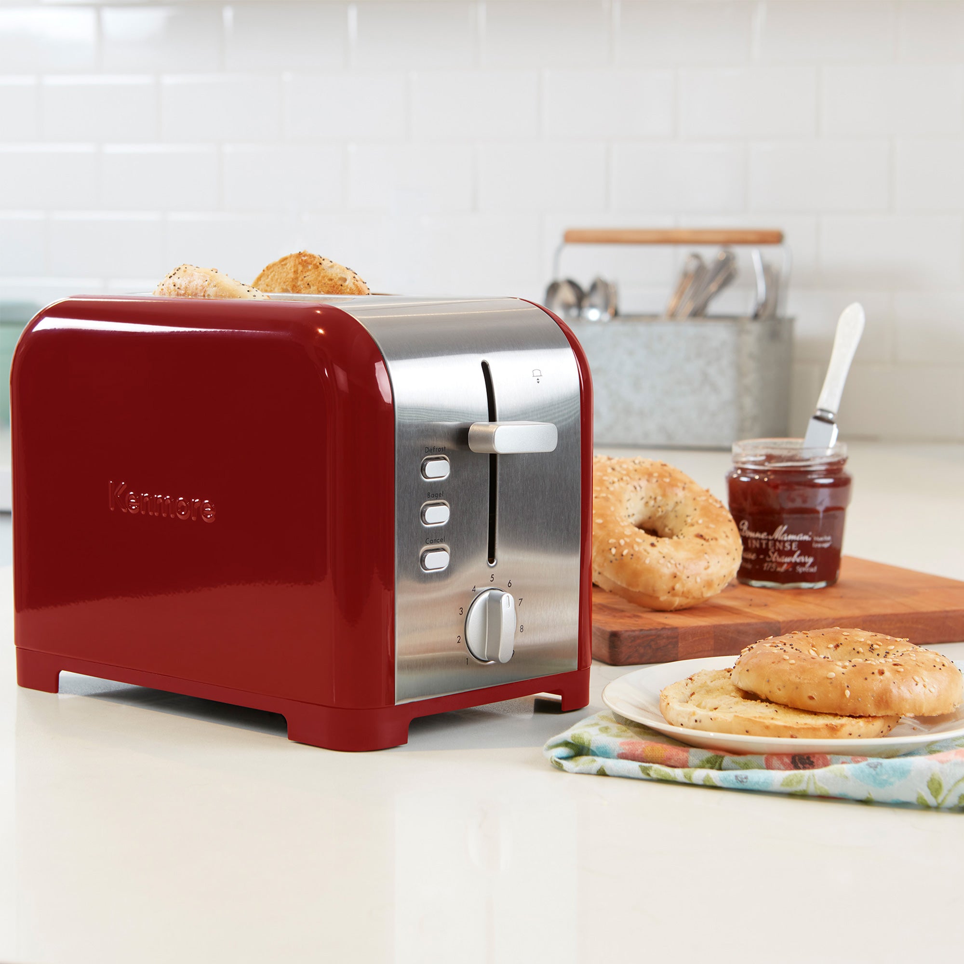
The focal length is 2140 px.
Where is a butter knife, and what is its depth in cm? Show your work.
Pixel: (836, 379)
Edge pixels: (816, 446), (855, 301)
Size in the image = √((855 − 816)² + (446 − 301)²) = 150 px
Physical size ≈ 9.3 cm
Depth = focal length × physical size ÷ size in the image = 2140 × 9.3 ÷ 150 = 132.7 cm
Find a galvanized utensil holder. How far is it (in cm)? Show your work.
Pixel: (687, 364)
Edge pixels: (571, 322), (787, 408)
Size in the image = √((787 − 571)² + (408 − 322)²) = 232 px
Physical size ≈ 22.4 cm
Depth = focal length × physical size ÷ size in the image = 2140 × 22.4 ÷ 232 = 206.6 cm
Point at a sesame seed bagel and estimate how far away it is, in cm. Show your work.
Pixel: (754, 711)
Edge pixels: (659, 696), (887, 732)
Size in the image = √((887 − 659)² + (732 − 696)²) = 231 px
Physical size ≈ 10.6 cm
Depth = focal length × physical size ÷ size in the image = 2140 × 10.6 ÷ 231 = 98.2 cm
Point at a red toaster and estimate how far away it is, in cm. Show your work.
Pixel: (304, 502)
Edge pixels: (15, 483), (589, 526)
Size in the image = √((589 − 15)² + (526 − 483)²) = 576 px
Physical size ≈ 27.6 cm
Depth = focal length × physical size ÷ size in the image = 2140 × 27.6 ÷ 576 = 102.5 cm
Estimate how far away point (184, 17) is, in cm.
236.1
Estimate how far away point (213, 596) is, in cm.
103.4
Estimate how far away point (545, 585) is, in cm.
105.1
